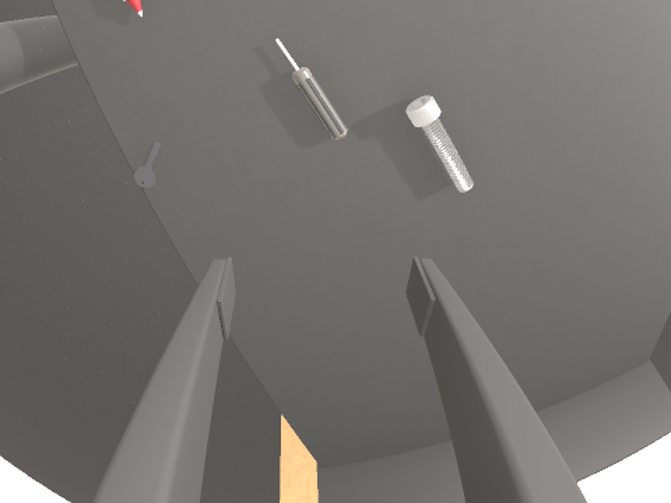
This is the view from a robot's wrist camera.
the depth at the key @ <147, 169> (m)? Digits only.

0.368

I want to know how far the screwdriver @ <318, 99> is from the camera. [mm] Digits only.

337

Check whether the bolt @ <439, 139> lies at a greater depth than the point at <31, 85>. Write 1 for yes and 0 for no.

0

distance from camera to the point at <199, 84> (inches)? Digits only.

13.0

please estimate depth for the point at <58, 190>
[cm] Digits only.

124.5

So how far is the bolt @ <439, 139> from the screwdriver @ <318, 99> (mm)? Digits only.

125

